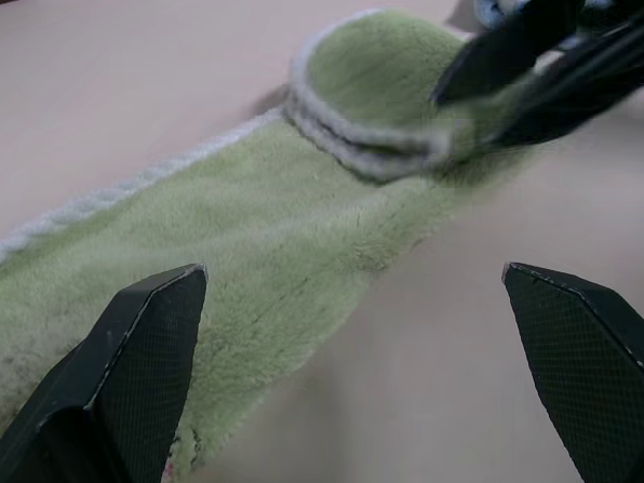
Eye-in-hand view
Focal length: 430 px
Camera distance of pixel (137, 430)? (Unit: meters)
0.064 meters
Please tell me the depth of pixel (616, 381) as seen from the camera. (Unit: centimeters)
6.4 centimeters
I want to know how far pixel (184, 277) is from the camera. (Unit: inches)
3.5 inches
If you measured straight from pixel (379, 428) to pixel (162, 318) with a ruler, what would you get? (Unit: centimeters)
8.5 centimeters
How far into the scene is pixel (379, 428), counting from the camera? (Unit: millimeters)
132 millimeters
